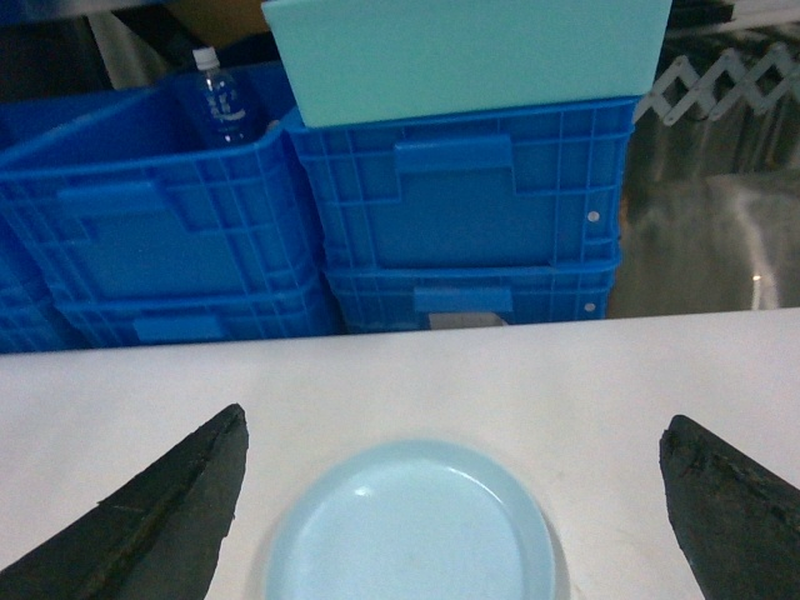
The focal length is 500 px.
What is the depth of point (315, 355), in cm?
51.8
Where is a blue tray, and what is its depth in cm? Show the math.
Location: (413, 531)
Endpoints: (281, 520), (545, 520)
Apparent size = 545 - 281 = 264 px
Real size ≈ 18.4 cm
Distance from the camera = focal length × real size / apparent size = 500 × 18.4 / 264 = 34.8 cm
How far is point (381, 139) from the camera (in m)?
0.451
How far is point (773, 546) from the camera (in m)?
0.072
